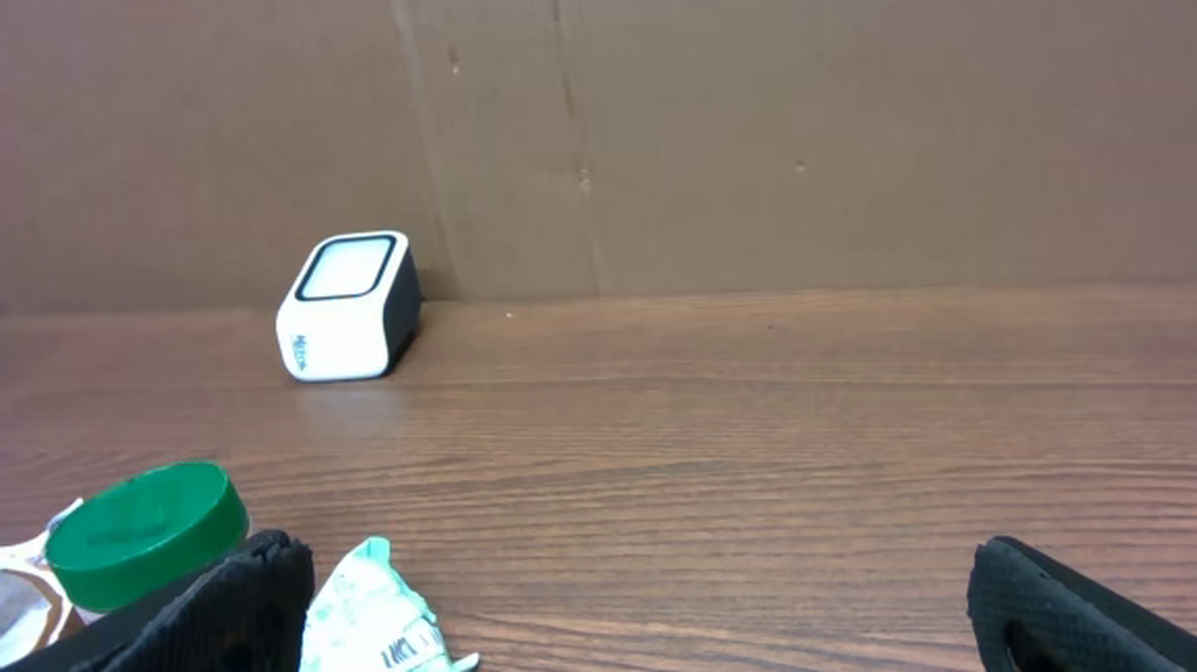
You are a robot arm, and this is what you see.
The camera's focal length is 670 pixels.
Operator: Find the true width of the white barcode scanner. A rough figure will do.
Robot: 112 millimetres
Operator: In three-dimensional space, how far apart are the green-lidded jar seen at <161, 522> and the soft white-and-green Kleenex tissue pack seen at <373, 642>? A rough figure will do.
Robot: 101 millimetres
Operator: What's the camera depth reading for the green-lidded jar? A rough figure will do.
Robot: 274 millimetres
